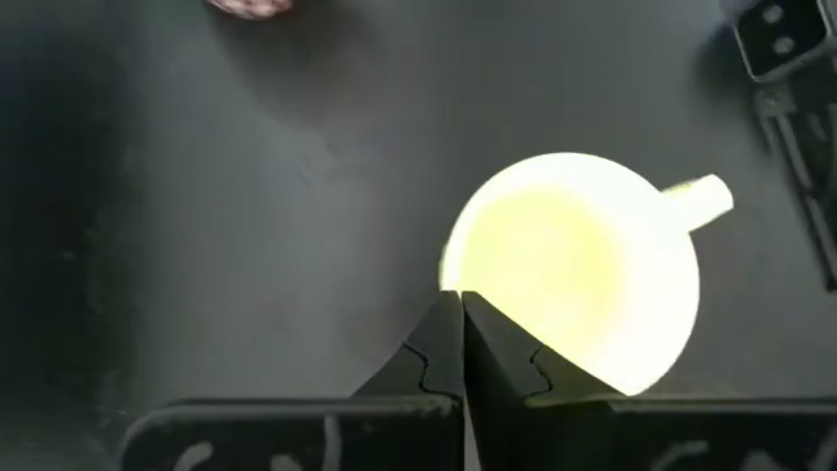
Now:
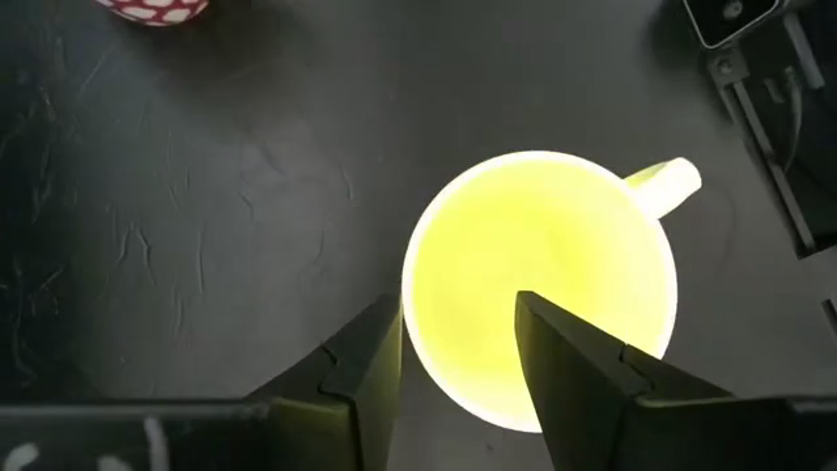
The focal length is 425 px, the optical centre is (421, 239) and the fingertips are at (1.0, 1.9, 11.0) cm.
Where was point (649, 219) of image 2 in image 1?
[679, 226]
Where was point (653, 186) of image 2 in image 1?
[686, 199]
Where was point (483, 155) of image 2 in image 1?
[524, 154]
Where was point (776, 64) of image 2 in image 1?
[820, 102]
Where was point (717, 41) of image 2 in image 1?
[763, 73]
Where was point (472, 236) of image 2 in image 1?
[508, 233]
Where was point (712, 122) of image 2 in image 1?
[752, 152]
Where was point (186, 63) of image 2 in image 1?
[262, 54]
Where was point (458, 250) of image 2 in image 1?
[493, 247]
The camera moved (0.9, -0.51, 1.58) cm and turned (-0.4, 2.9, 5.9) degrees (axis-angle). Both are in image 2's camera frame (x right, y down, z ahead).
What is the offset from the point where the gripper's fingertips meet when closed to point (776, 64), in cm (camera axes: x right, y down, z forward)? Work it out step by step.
Same point in image 1: (820, 102)
Lens distortion: small
Without the rotation = (820, 102) rotated by (0.4, -2.9, -5.9) degrees = (767, 67)
Disparity in x = 767 - 776 = -9 px, too small to triangulate
Estimated depth ≈ 22.5 cm
Right of the camera ≈ 19.1 cm
Down from the camera ≈ -9.4 cm
Offset = (right, down, depth) - fingertips = (19.1, -9.4, 22.5) - (1.0, 1.9, 11.0) = (18.1, -11.3, 11.5) cm
Would the fingertips close on that exact spot? no
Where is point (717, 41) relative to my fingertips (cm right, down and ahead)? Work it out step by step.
Same point in image 1: (763, 73)
Lens distortion: small
Without the rotation = (763, 73) rotated by (0.4, -2.9, -5.9) degrees = (712, 44)
Disparity in x = 712 - 717 = -5 px, too small to triangulate
Estimated depth ≈ 23.7 cm
Right of the camera ≈ 16.7 cm
Down from the camera ≈ -11.2 cm
Offset = (right, down, depth) - fingertips = (16.7, -11.2, 23.7) - (1.0, 1.9, 11.0) = (15.7, -13.1, 12.7) cm
Would the fingertips close on that exact spot? no
